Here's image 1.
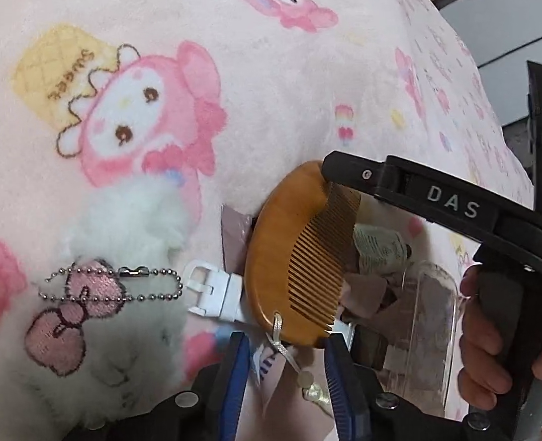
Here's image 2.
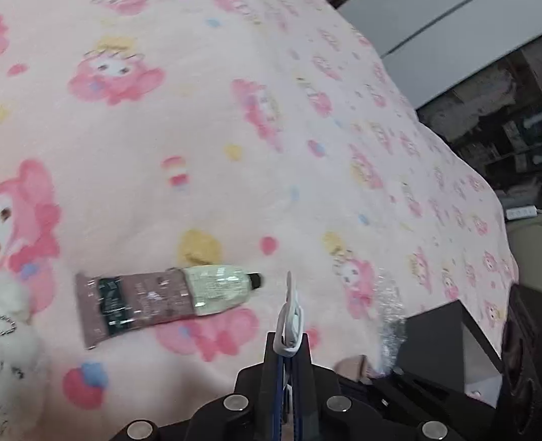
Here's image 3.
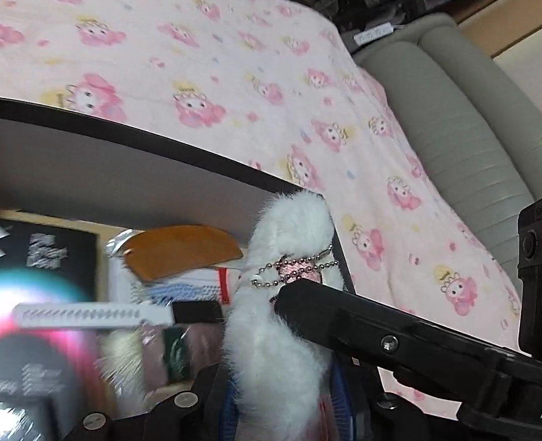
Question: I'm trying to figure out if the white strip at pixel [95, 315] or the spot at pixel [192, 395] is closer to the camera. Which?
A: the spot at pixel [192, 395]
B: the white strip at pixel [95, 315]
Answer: A

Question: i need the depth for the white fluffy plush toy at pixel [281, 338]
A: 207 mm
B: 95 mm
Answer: B

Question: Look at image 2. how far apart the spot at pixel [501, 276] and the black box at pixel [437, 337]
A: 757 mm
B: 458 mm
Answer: A

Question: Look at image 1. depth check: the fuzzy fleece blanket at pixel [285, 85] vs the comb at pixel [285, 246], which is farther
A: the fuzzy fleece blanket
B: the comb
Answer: A

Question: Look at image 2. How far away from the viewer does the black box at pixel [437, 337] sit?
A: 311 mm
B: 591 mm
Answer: A

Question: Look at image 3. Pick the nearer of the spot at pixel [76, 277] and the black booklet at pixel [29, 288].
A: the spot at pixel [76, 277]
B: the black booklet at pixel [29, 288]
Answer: B

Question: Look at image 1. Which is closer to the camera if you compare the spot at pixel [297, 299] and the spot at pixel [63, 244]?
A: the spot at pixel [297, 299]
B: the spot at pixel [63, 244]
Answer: B

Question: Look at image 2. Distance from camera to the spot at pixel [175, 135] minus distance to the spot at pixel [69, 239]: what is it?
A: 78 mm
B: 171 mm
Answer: A

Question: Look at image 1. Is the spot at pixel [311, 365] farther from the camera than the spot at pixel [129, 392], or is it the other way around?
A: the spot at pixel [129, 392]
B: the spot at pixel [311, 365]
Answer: B

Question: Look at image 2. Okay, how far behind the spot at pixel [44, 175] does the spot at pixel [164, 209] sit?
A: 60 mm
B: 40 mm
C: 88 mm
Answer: A

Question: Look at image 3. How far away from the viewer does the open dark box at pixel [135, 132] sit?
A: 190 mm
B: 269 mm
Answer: A

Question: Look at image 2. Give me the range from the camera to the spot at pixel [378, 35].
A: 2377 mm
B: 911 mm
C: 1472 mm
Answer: C

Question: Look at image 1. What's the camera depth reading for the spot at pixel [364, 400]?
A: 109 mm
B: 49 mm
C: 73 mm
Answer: C

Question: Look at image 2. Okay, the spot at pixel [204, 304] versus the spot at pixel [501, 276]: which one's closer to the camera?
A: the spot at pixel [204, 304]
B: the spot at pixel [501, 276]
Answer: A

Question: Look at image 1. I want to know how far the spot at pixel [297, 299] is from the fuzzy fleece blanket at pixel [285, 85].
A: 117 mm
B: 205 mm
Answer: A

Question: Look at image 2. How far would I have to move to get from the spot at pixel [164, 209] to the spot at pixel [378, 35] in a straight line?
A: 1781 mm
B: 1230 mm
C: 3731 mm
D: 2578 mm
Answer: A

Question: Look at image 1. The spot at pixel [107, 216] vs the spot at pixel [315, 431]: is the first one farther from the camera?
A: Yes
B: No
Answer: B

